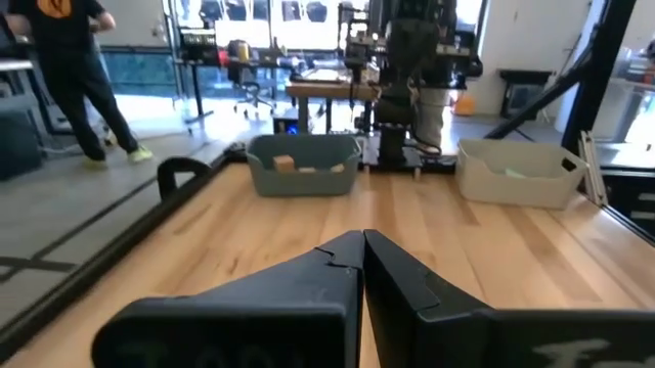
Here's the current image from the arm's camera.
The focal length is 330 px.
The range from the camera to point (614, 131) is 359 centimetres.
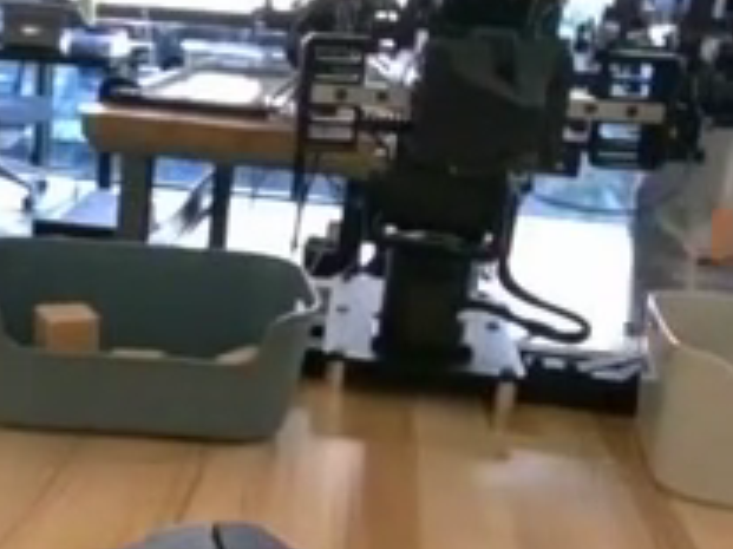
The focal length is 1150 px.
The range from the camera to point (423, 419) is 72 centimetres.
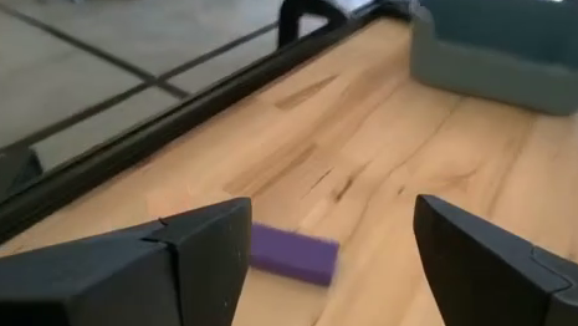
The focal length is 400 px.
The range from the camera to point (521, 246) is 7 centimetres.
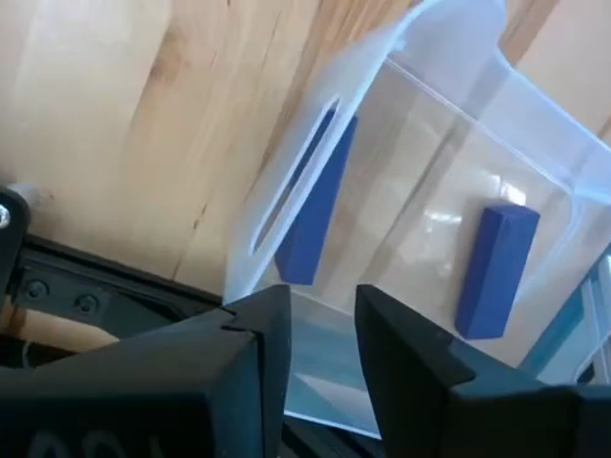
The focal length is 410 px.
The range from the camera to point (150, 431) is 4 centimetres.
